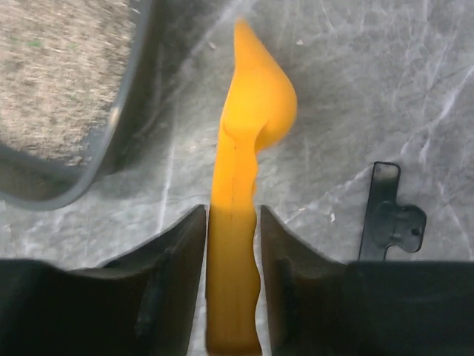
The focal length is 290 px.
Prompt: Which side of the image would the litter box at 35,183 move toward on its way to the orange scoop at 259,113, the left or the right?
Response: right

Prompt: To head to the orange scoop at 259,113, should the litter box at 35,183 move down or up in the image?
Response: up

